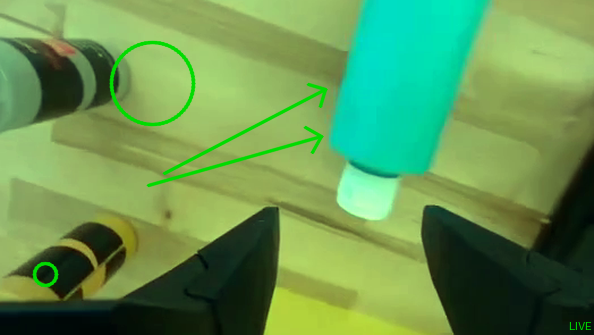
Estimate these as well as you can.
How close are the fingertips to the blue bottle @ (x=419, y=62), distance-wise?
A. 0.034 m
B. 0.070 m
B. 0.070 m
